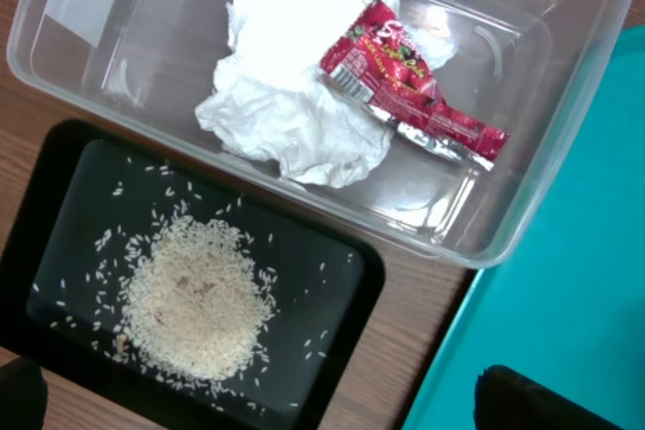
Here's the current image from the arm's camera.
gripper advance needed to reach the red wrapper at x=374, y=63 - 26.0 cm.
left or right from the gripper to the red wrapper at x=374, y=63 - Right.
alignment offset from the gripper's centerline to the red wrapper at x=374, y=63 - Right by 7.7 cm, up by 3.5 cm.
